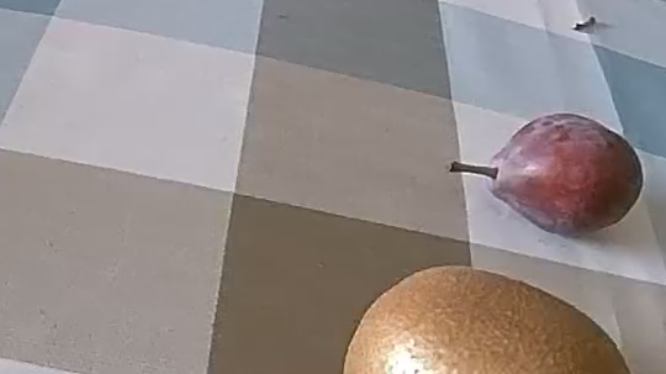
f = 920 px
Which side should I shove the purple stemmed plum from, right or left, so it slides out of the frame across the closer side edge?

left

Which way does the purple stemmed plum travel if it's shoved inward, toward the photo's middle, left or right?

left

